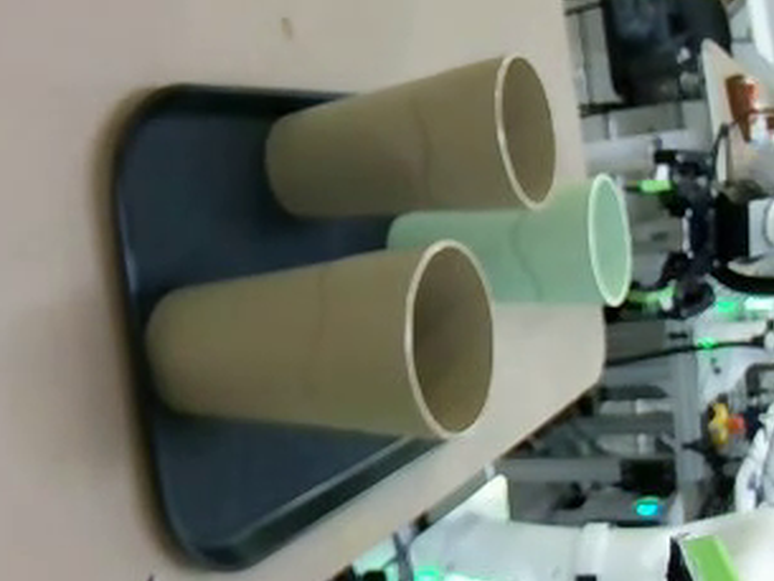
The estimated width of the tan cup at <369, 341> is seventy millimetres.
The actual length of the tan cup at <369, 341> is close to one hundred sixty-seven millimetres.
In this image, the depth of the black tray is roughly five hundred one millimetres.
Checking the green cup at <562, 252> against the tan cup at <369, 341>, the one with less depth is the tan cup.
